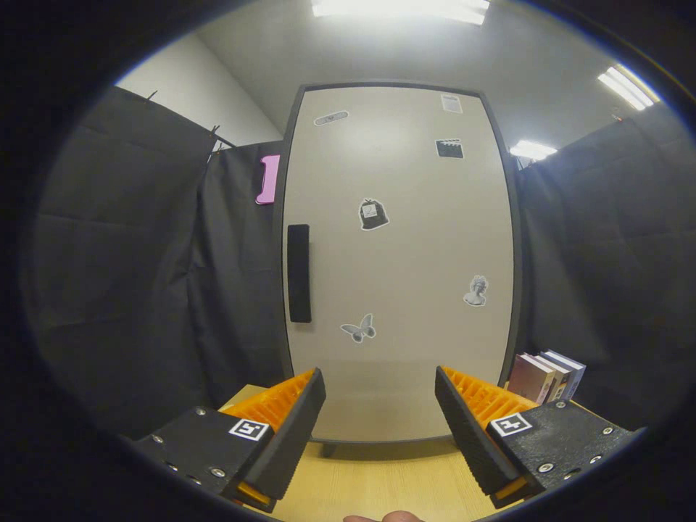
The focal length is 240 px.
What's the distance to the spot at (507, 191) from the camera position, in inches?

The camera is 11.8 in from the spot at (507, 191).

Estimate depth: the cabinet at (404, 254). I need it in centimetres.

That's 31.8 cm.

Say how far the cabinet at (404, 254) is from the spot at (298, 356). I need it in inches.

Close to 9.4 in.

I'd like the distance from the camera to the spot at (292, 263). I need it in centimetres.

31.1 cm from the camera.

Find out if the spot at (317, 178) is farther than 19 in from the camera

Nope

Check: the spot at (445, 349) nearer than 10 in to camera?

Nope

